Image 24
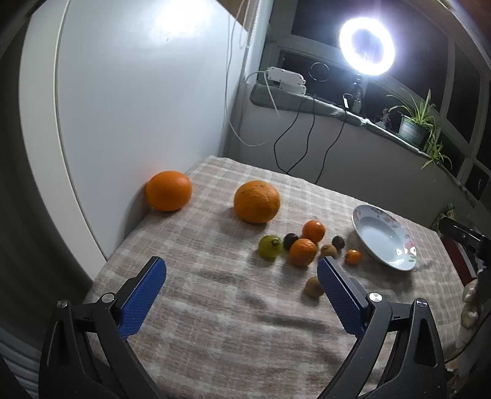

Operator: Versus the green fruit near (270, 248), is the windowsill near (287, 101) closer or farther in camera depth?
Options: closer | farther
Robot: farther
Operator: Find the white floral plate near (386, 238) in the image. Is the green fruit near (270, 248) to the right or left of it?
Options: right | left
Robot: left
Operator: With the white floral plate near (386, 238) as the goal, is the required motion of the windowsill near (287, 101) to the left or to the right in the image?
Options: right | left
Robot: right
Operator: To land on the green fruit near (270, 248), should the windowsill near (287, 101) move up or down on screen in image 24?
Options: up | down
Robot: down
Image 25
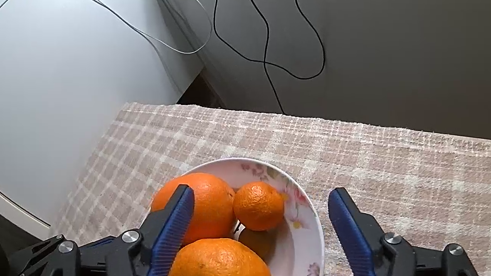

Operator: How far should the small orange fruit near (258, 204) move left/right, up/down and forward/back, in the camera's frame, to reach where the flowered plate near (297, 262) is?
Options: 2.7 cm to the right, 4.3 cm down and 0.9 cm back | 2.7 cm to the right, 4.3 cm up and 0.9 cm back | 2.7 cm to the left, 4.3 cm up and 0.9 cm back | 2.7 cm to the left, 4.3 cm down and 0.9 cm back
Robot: 2.7 cm to the right, 4.3 cm down and 0.9 cm back
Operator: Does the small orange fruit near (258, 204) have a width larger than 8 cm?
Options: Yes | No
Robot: No
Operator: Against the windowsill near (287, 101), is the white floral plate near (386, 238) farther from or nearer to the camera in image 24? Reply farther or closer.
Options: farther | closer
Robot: closer
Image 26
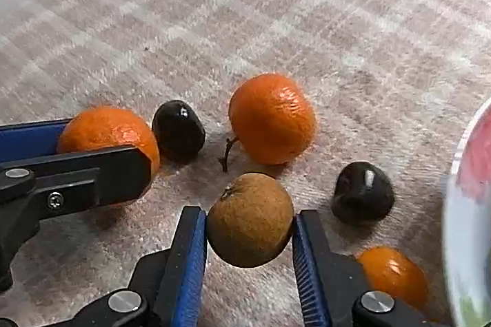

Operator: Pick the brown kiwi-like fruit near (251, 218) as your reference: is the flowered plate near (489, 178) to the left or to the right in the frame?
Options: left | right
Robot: right
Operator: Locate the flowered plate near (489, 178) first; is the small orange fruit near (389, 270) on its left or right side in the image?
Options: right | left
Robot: left
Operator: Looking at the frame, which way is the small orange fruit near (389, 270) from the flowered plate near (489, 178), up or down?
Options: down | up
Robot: down
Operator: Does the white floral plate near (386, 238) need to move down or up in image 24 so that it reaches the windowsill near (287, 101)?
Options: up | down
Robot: up
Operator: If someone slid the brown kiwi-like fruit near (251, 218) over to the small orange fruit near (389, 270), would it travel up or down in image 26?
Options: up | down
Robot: down
